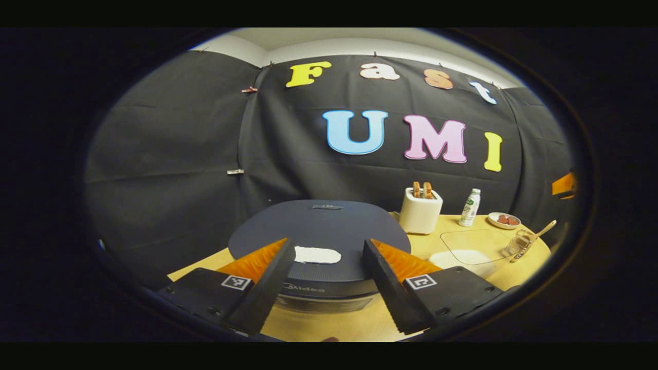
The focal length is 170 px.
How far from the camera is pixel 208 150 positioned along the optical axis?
0.732m

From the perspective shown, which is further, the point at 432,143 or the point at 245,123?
the point at 245,123

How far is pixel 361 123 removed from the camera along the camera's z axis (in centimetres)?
79.5

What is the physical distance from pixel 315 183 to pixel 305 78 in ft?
2.397

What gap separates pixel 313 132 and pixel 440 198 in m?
0.727

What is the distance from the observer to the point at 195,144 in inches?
25.16

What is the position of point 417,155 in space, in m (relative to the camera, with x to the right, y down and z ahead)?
(0.463, -0.190, 0.747)

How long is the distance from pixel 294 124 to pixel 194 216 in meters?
0.852

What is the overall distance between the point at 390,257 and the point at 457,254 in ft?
1.488

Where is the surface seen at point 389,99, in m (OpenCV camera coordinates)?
(0.332, -0.545, 0.721)

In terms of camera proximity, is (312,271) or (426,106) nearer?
(312,271)

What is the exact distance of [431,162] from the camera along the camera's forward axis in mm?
727

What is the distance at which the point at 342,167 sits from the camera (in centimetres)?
88.9

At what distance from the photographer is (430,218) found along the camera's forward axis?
19.43 inches

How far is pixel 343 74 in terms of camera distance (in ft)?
2.414

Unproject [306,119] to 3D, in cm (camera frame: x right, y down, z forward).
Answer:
(-12.6, -43.6, 84.4)

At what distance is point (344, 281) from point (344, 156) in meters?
0.793

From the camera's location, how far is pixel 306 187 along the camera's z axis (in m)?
0.937

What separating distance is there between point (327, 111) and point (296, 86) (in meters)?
0.283

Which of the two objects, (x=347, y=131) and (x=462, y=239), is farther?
(x=347, y=131)

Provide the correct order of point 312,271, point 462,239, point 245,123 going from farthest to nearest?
point 245,123, point 462,239, point 312,271

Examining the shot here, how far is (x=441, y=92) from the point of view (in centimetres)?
60.0

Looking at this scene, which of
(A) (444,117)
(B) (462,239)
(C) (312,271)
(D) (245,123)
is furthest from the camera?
(D) (245,123)
